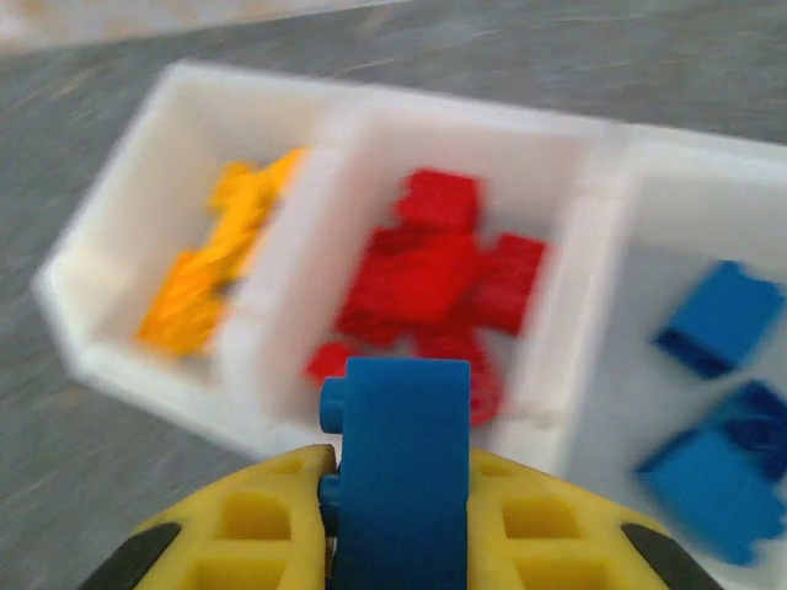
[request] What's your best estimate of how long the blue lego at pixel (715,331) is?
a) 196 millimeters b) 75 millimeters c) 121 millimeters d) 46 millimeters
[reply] d
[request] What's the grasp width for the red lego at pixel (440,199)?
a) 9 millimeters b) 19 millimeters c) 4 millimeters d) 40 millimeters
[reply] d
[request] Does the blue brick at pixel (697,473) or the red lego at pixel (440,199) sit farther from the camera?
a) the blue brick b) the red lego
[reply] b
